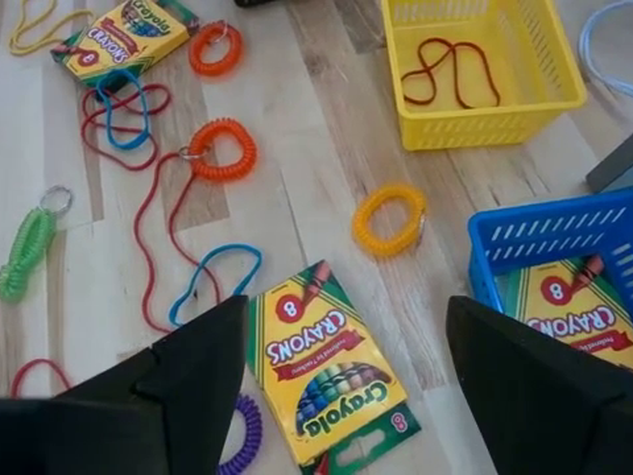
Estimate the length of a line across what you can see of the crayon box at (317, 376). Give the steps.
Real size ≈ 7.1 cm
Endpoints: (269, 404), (376, 344)
Size in the image = √((376 − 269)² + (404 − 344)²) = 123 px
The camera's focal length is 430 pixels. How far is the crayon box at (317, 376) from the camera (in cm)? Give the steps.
Depth = focal length × real size ÷ size in the image = 430 × 7.1 ÷ 123 = 24.8 cm
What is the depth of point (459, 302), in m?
0.100
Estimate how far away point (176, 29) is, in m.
0.369
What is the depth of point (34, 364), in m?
0.274
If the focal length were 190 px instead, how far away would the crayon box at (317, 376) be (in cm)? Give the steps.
Depth = focal length × real size ÷ size in the image = 190 × 7.1 ÷ 123 = 11.0 cm
